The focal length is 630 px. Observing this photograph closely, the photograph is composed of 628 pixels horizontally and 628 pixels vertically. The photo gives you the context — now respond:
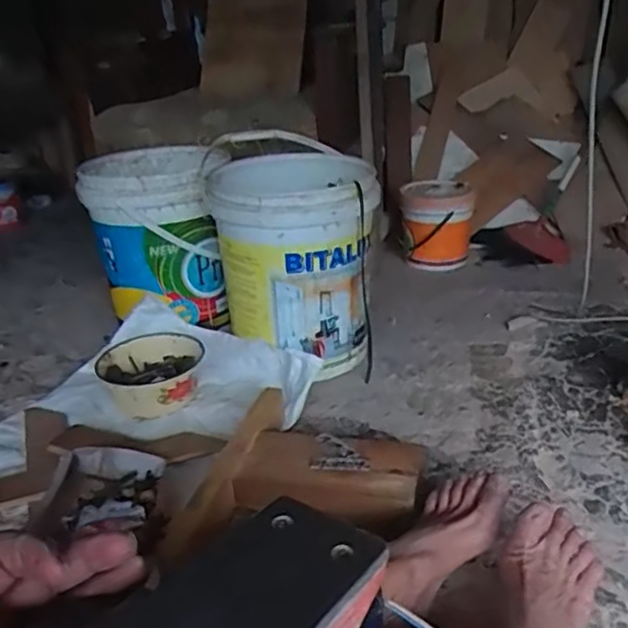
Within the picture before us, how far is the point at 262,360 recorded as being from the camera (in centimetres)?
112.6

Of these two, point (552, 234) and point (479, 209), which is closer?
point (552, 234)

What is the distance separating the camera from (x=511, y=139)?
202.1 centimetres

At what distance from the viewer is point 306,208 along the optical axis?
101.7 cm

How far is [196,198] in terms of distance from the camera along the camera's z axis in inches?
46.40

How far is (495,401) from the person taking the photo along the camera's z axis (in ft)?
3.569

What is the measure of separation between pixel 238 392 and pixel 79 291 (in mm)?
659

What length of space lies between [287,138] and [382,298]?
0.446 m

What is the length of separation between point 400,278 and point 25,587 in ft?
4.531

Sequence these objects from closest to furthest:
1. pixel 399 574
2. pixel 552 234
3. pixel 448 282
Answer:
pixel 399 574, pixel 448 282, pixel 552 234

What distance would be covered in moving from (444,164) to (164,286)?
116.5 cm

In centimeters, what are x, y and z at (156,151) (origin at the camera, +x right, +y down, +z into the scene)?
(-33.6, -34.9, 137.2)

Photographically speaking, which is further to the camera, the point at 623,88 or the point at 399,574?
the point at 623,88

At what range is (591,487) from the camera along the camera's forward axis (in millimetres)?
894

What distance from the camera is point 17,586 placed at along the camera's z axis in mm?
305

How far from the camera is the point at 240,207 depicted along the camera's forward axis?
1022 mm

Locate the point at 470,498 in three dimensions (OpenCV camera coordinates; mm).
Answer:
(181, 213, 726)

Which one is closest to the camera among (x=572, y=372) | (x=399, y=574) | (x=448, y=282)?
(x=399, y=574)

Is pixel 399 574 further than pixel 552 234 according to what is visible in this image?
No

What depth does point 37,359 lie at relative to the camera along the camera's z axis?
1285mm

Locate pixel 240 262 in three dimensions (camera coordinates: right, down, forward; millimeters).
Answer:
(-124, -87, 1082)

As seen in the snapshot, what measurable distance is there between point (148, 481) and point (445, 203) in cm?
101.8

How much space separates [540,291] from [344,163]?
0.560 metres
